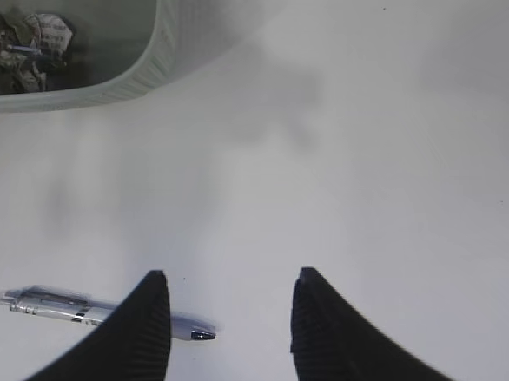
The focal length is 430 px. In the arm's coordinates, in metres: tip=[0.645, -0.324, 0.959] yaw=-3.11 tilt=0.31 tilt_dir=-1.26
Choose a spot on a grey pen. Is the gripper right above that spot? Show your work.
Grey pen: pixel (42, 301)
Spot straight below the gripper: (246, 197)
Gap right in the picture: about -0.137 m
Gap up in the picture: about -0.069 m
Picture right, in the arm's axes = (cos(yaw), sin(yaw)) = (cos(-3.11), sin(-3.11)) = (-1.000, -0.032)
Picture up, in the arm's axes = (-sin(yaw), cos(yaw)) = (0.032, -1.000)
Move = gap right * picture right + gap up * picture up = -0.137 * (-1.000, -0.032) + (-0.069) * (0.032, -1.000) = (0.135, 0.073) m
Goal = tip + move = (0.645, -0.324) + (0.135, 0.073) = (0.780, -0.251) m
Length of the move = sqrt(0.135^2 + 0.073^2) = 0.153 m
Lined up (within 0.02 m)? 0.153 >= 0.02, so no
